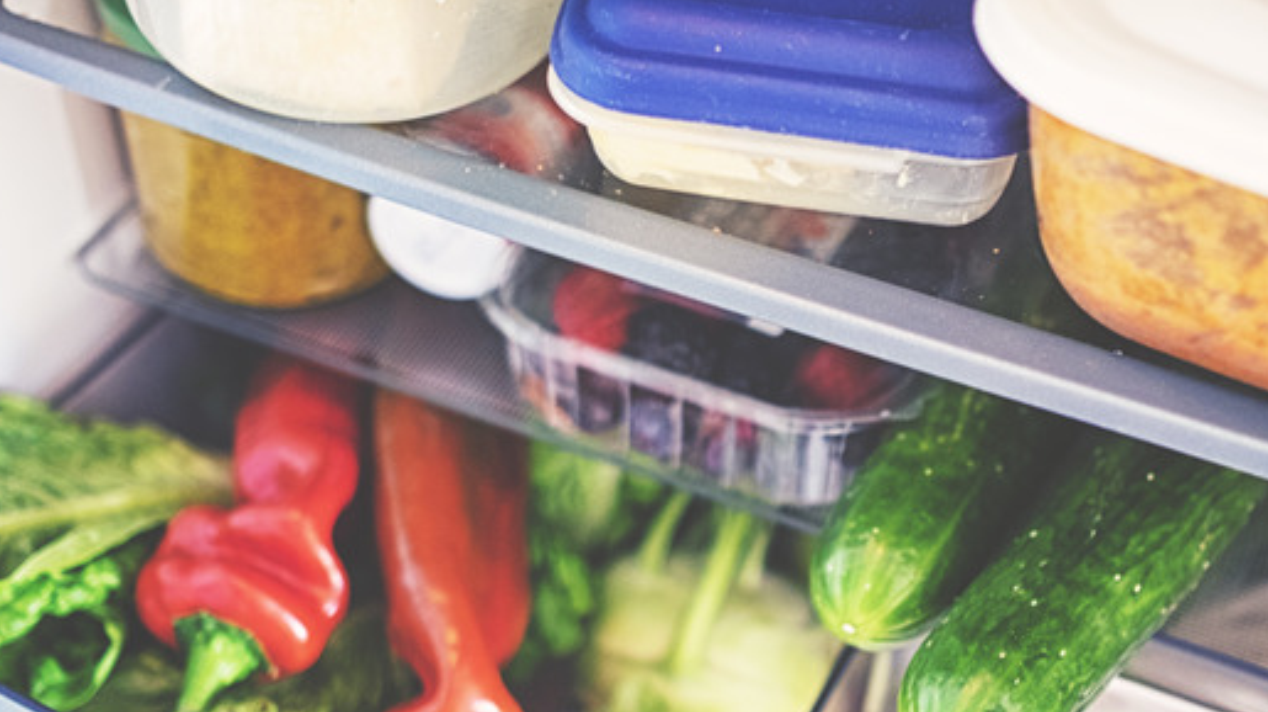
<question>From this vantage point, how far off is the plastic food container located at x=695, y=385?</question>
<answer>about 710 millimeters</answer>
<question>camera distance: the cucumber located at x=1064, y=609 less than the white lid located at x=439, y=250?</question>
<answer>yep</answer>
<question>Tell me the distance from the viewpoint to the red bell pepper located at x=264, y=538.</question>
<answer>about 722 millimeters</answer>
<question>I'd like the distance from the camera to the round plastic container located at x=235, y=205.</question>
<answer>about 731 millimeters</answer>
